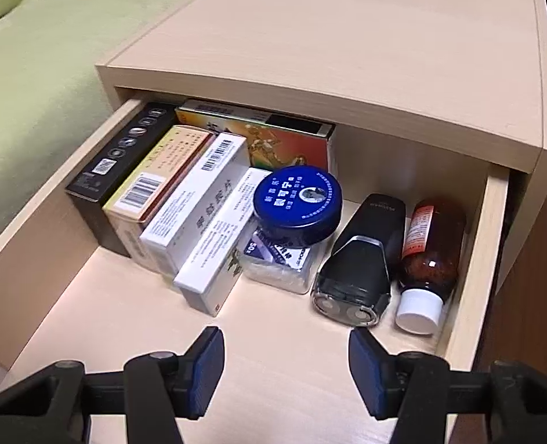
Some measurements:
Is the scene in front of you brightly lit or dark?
Brightly lit
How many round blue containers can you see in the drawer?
There is one round blue container.
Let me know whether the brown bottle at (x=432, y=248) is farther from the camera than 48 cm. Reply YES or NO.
NO
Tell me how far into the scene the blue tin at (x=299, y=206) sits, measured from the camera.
31.9 cm
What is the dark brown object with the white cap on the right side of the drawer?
It is a bottle lying in the drawer.
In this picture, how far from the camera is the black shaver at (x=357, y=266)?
30.4 cm
